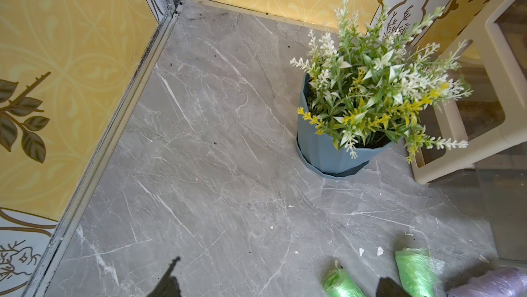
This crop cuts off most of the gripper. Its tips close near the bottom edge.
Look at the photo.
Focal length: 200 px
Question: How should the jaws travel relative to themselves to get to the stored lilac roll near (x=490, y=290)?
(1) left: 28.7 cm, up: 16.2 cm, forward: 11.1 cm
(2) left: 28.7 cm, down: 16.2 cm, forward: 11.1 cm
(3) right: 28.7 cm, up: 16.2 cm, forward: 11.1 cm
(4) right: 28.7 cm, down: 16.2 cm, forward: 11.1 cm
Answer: (4)

